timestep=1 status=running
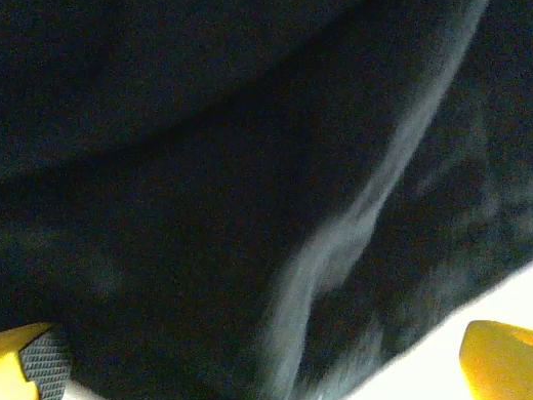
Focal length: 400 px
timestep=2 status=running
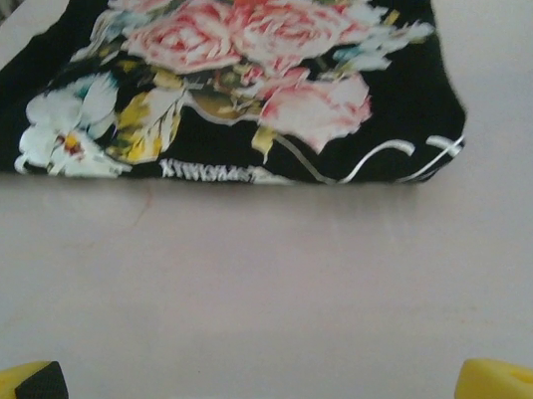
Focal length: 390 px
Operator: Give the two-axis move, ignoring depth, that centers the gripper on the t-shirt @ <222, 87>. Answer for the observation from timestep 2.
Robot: That's 1.6 cm left and 5.5 cm up.
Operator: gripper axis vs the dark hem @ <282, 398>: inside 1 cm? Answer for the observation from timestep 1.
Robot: no
